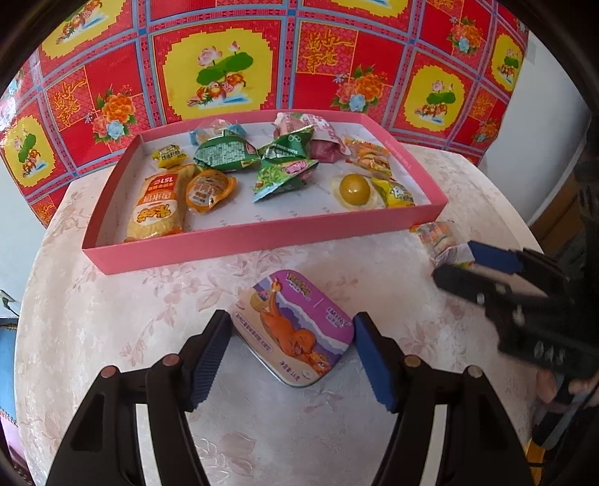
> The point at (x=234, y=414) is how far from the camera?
9.5 cm
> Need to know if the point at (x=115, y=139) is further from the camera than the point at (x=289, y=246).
yes
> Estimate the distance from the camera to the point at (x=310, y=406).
10.1 cm
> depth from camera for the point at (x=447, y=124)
26.2 cm
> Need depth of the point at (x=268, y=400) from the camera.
10.2 cm
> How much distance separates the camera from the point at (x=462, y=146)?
30.5 cm
